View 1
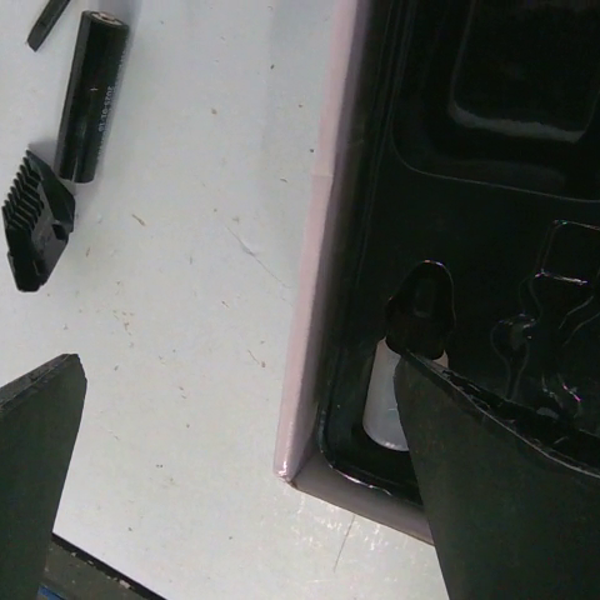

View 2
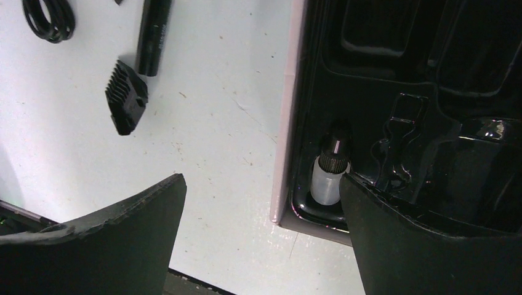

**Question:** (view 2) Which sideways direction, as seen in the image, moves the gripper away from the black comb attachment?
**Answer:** right

